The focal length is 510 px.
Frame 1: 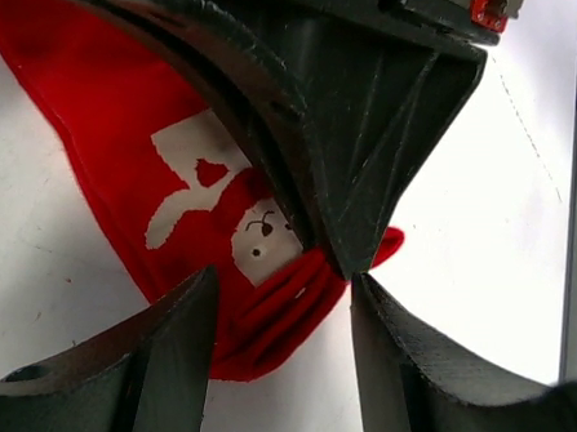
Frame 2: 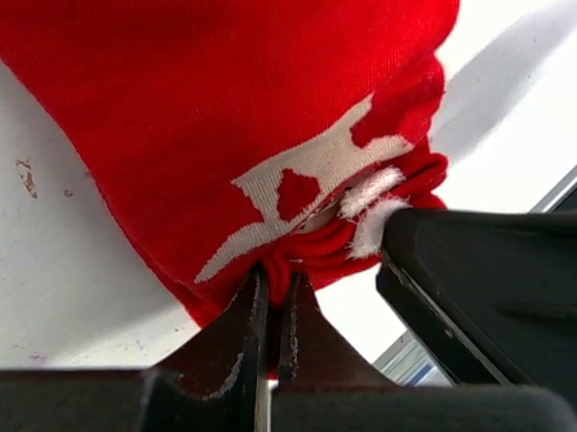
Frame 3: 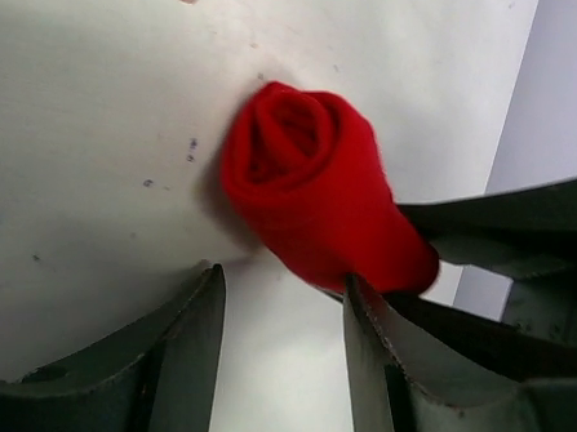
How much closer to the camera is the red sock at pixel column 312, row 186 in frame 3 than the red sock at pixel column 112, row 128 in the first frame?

4.7 cm

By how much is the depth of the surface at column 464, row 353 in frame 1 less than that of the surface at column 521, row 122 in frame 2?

12.4 cm

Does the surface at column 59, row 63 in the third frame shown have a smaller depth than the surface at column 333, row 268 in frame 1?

yes

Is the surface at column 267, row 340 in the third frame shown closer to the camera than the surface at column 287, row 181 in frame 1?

no

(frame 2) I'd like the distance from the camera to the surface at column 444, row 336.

14.5 cm

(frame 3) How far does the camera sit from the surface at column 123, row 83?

10.9 cm

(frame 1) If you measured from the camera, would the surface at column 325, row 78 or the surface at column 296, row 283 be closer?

the surface at column 325, row 78

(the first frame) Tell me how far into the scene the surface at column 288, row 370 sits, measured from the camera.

17.8 cm

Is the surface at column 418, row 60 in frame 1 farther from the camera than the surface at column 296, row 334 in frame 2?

yes

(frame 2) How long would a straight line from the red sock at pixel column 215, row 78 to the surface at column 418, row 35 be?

4.2 cm

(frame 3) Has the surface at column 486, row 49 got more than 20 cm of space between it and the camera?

yes

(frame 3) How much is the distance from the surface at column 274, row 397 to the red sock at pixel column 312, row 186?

13.2 cm

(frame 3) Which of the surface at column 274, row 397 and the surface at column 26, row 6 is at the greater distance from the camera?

the surface at column 274, row 397

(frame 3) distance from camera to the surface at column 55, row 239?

10.5 cm

